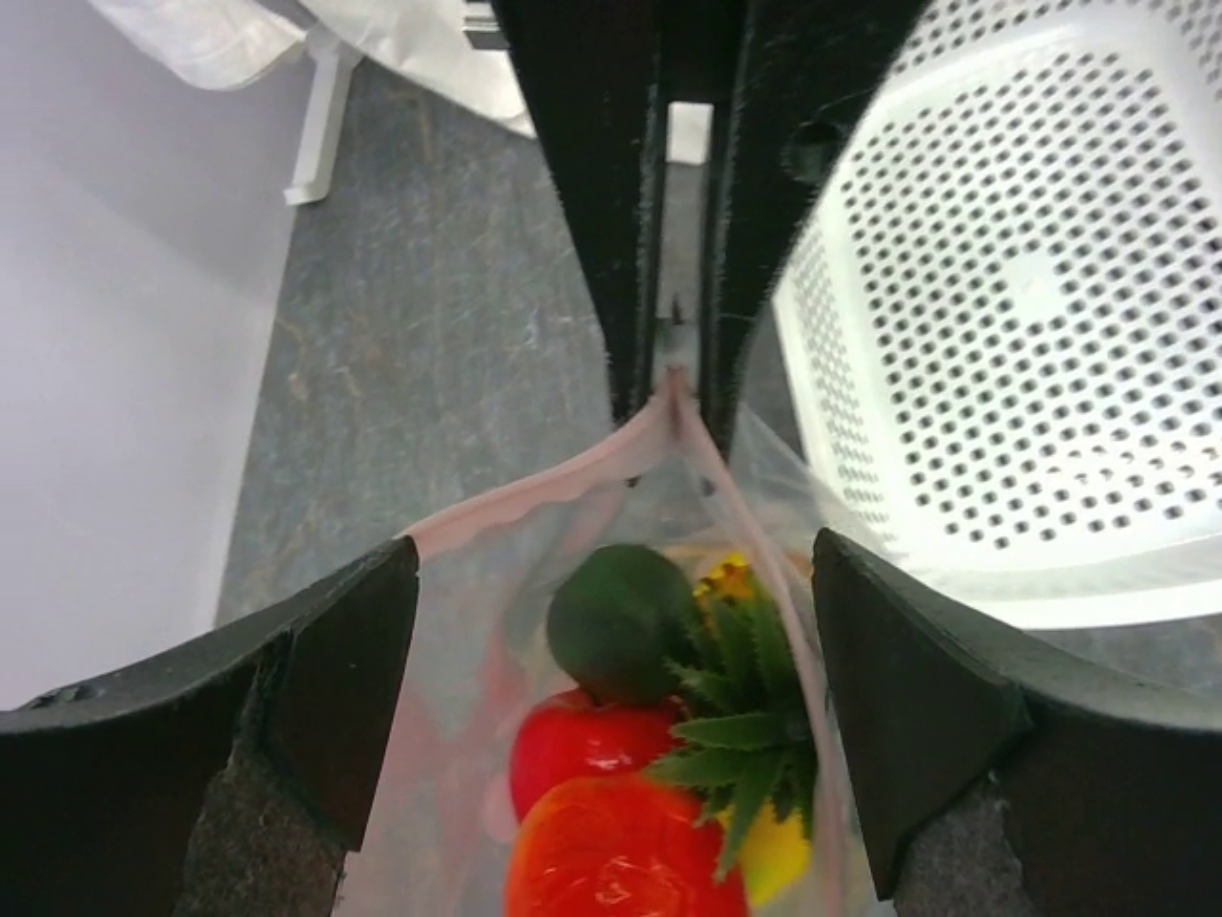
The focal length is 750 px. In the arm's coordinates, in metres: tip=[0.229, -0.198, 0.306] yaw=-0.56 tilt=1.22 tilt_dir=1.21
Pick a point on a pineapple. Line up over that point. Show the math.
Pineapple: at (749, 759)
Where the gripper would land: (890, 632)
Error right in the picture ≈ -0.011 m
Error up in the picture ≈ -0.047 m
Picture right, in the arm's axes = (cos(yaw), sin(yaw)) = (cos(-0.56), sin(-0.56)) = (0.847, -0.531)
Picture up, in the arm's axes = (-sin(yaw), cos(yaw)) = (0.531, 0.847)
Move = error right * picture right + error up * picture up = -0.011 * (0.847, -0.531) + (-0.047) * (0.531, 0.847) = (-0.034, -0.034) m
Target = tip + move = (0.229, -0.198) + (-0.034, -0.034) = (0.195, -0.232) m
Distance to move = sqrt((-0.034)^2 + (-0.034)^2) = 0.048 m
Lined up already (within 0.02 m)? 0.048 >= 0.02, so no
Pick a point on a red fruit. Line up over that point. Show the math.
Red fruit: at (608, 845)
Where the gripper would land: (890, 632)
Error right in the picture ≈ -0.049 m
Error up in the picture ≈ -0.071 m
Picture right, in the arm's axes = (cos(yaw), sin(yaw)) = (cos(-0.56), sin(-0.56)) = (0.847, -0.531)
Picture up, in the arm's axes = (-sin(yaw), cos(yaw)) = (0.531, 0.847)
Move = error right * picture right + error up * picture up = -0.049 * (0.847, -0.531) + (-0.071) * (0.531, 0.847) = (-0.079, -0.034) m
Target = tip + move = (0.229, -0.198) + (-0.079, -0.034) = (0.150, -0.232) m
Distance to move = sqrt((-0.079)^2 + (-0.034)^2) = 0.086 m
Lined up already (within 0.02 m)? 0.086 >= 0.02, so no
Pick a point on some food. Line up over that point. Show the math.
Food: at (617, 612)
Where the gripper would land: (890, 632)
Error right in the picture ≈ -0.058 m
Error up in the picture ≈ 0.000 m
Picture right, in the arm's axes = (cos(yaw), sin(yaw)) = (cos(-0.56), sin(-0.56)) = (0.847, -0.531)
Picture up, in the arm's axes = (-sin(yaw), cos(yaw)) = (0.531, 0.847)
Move = error right * picture right + error up * picture up = -0.058 * (0.847, -0.531) + 0.000 * (0.531, 0.847) = (-0.049, 0.031) m
Target = tip + move = (0.229, -0.198) + (-0.049, 0.031) = (0.180, -0.167) m
Distance to move = sqrt((-0.049)^2 + 0.031^2) = 0.058 m
Lined up already (within 0.02 m)? 0.058 >= 0.02, so no
